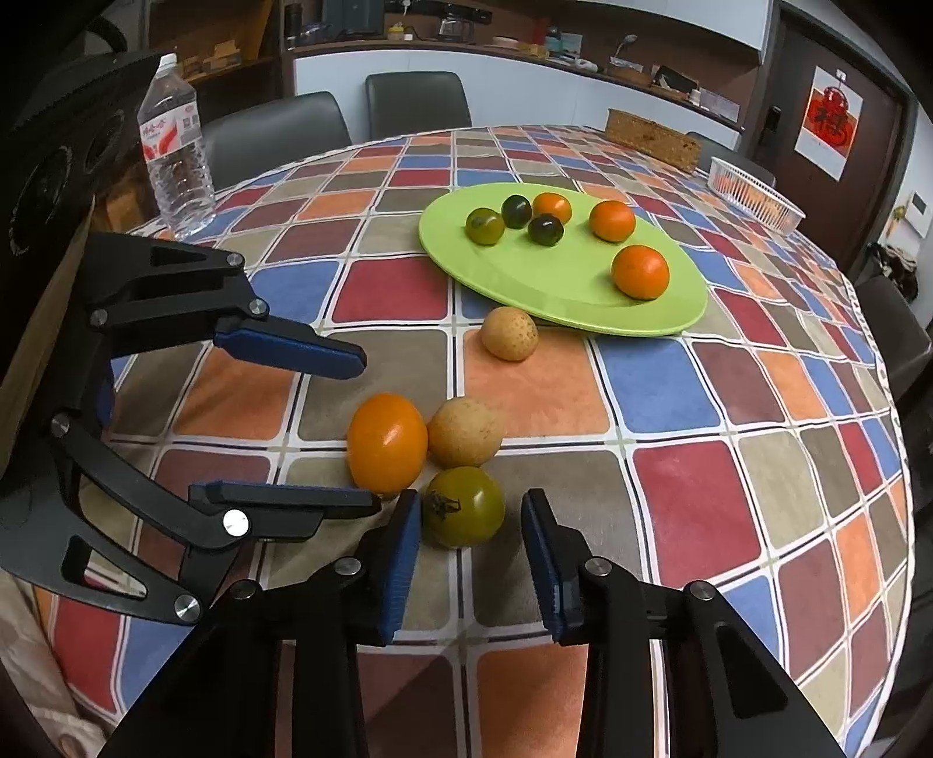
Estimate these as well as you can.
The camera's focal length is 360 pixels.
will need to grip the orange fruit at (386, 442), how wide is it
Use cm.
2.9 centimetres
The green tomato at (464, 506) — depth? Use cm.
11.0 centimetres
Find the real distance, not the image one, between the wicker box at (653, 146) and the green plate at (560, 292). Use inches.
32.4 inches
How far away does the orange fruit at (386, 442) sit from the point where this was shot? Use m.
0.118 metres
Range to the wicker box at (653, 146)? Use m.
0.649 metres
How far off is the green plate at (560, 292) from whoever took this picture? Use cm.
21.6 centimetres
